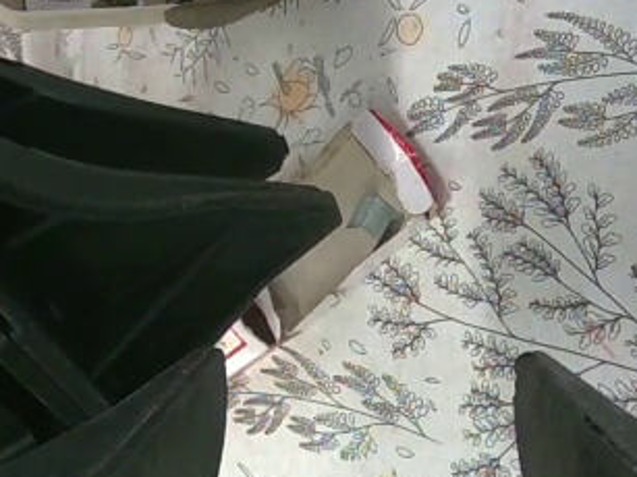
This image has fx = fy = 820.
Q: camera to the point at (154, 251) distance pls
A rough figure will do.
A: Depth: 19 cm.
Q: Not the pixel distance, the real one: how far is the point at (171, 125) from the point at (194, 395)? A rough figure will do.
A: About 11 cm apart.
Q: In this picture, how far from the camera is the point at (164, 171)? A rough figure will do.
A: The point at (164, 171) sits about 22 cm away.
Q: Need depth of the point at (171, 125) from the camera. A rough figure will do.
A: Estimated at 22 cm.
